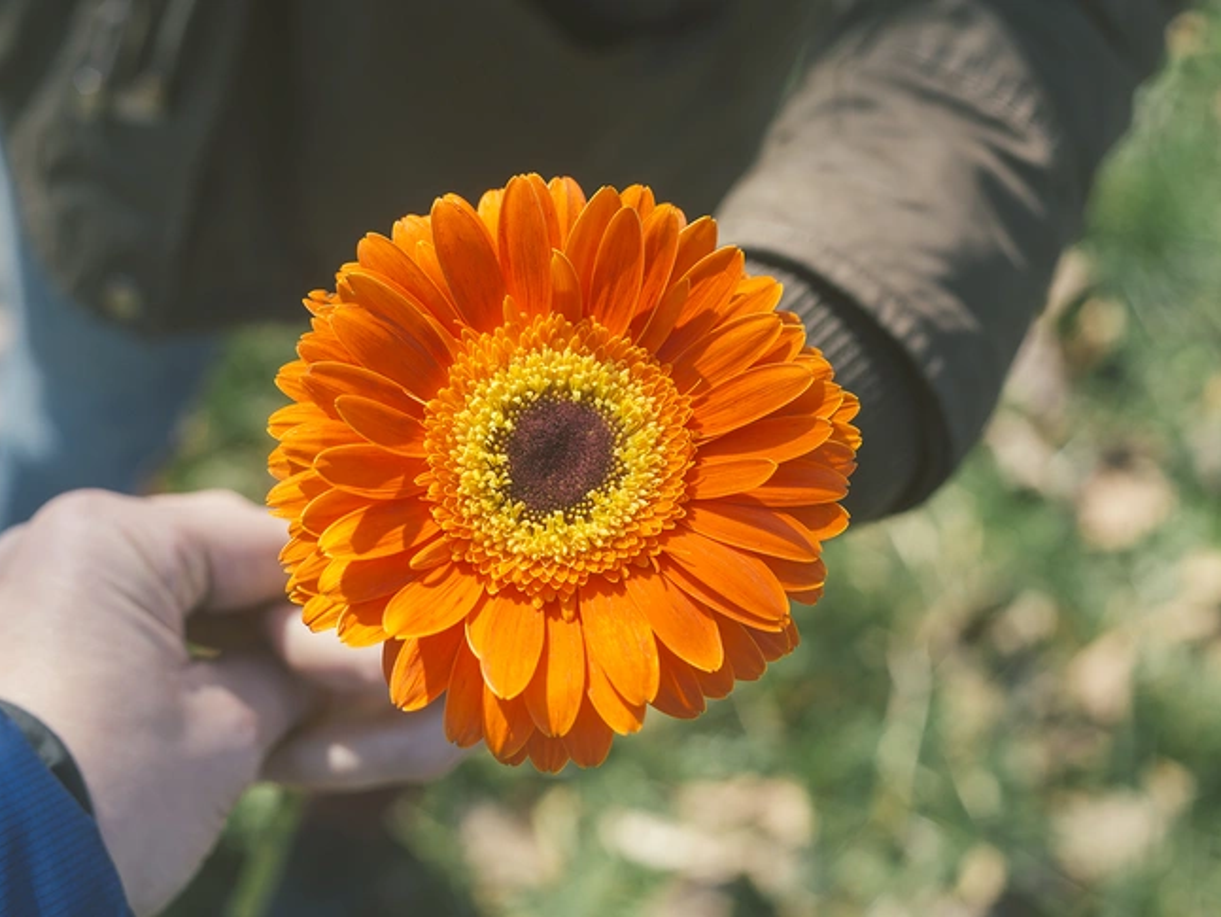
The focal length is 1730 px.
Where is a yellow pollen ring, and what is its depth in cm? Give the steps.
Location: (488, 467)
Edges: (515, 585), (598, 328)
Size in pixels = √((598 − 515)² + (585 − 328)²) = 270 px
True size ≈ 4.6 cm
Depth = focal length × true size ÷ size in pixels = 1730 × 4.6 ÷ 270 = 29.5 cm
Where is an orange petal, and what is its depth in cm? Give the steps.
Location: (526, 248)
Edges: (516, 176), (533, 314)
Size in pixels = √((533 − 516)² + (314 − 176)²) = 139 px
True size ≈ 2.2 cm
Depth = focal length × true size ÷ size in pixels = 1730 × 2.2 ÷ 139 = 27.4 cm
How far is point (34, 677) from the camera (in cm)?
32.1
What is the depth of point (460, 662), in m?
0.28
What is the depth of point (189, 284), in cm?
43.9
